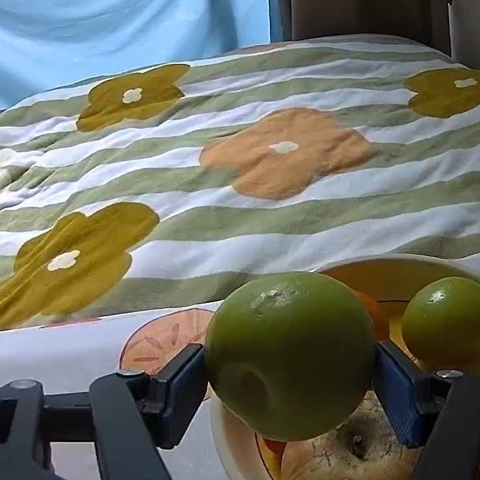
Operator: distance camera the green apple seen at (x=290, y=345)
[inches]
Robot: I'd estimate 4.8 inches.
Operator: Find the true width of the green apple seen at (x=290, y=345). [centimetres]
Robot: I'd put it at 4.7 centimetres.
